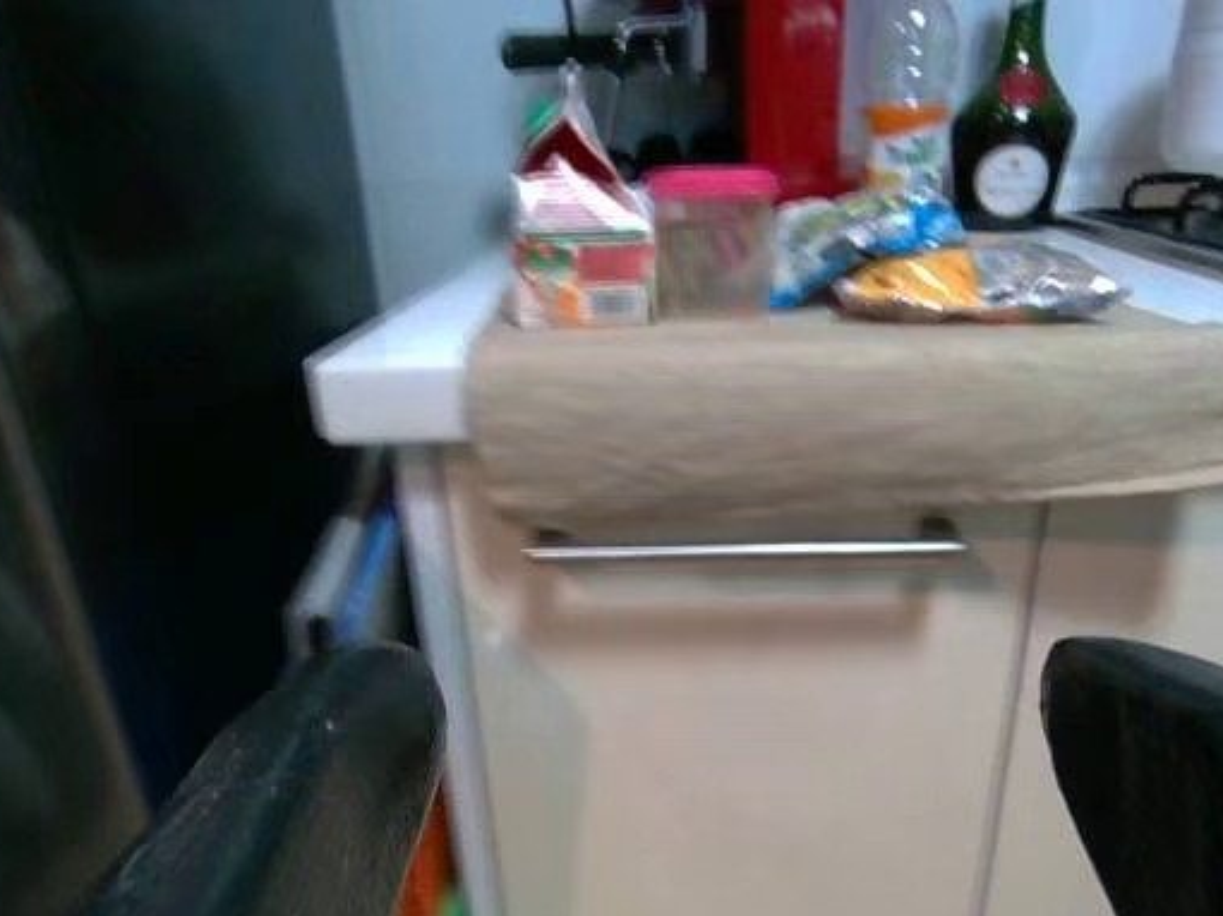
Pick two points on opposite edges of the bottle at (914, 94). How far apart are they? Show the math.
Real size ≈ 4.8 cm
Edges: (869, 93), (951, 95)
Size in pixels = √((951 − 869)² + (95 − 93)²) = 82 px
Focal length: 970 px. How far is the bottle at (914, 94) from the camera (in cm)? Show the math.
Distance from the camera = focal length × real size ÷ size in pixels = 970 × 4.8 ÷ 82 = 56.8 cm
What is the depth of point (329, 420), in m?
0.42
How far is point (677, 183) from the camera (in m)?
0.45
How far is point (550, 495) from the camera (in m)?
0.43
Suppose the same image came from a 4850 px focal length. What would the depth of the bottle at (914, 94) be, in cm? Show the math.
Distance from the camera = focal length × real size ÷ size in pixels = 4850 × 4.8 ÷ 82 = 283.9 cm
